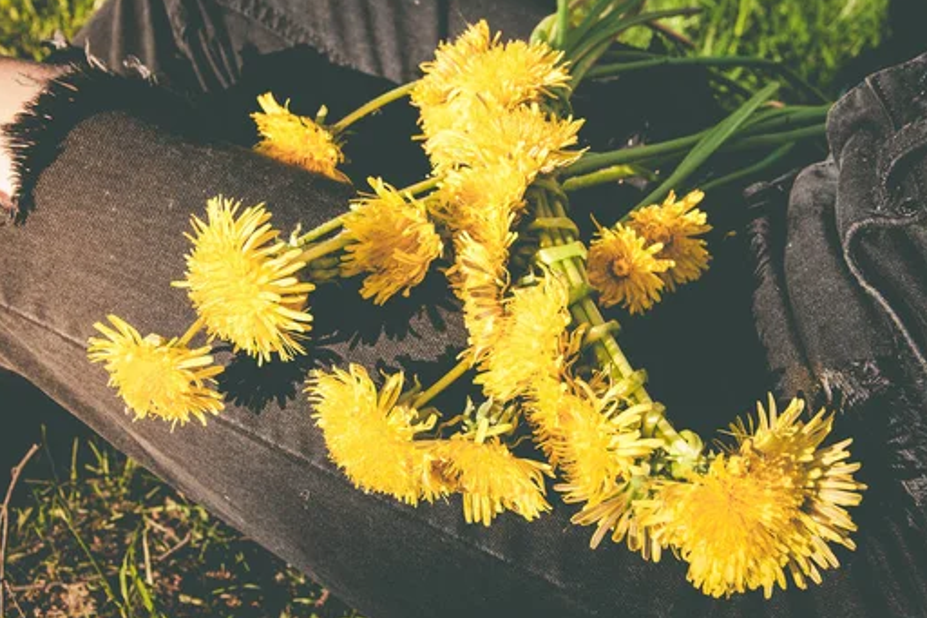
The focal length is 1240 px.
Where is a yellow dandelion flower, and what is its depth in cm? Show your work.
Location: (763, 508)
Opposite edges: (681, 557), (846, 453)
Span in the image = sqrt((846 - 681)^2 + (557 - 453)^2) = 195 px
Actual span: about 4.8 cm
Distance = focal length * actual span / span in the image = 1240 * 4.8 / 195 = 30.5 cm
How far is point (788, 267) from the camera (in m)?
0.389
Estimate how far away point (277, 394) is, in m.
0.354
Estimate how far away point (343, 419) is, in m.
0.323
